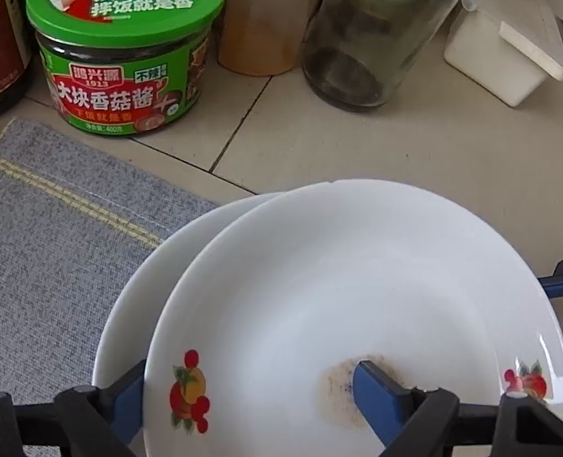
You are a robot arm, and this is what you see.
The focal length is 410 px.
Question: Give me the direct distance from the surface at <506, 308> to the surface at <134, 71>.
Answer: 20.1 cm

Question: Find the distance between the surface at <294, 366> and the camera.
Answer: 15.3 cm

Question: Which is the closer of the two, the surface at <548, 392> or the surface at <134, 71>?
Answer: The surface at <548, 392>

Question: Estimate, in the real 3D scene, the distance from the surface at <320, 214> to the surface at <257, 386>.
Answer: 7.0 cm

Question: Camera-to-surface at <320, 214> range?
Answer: 16.2 cm

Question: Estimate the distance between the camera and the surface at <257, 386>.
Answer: 14.6 cm

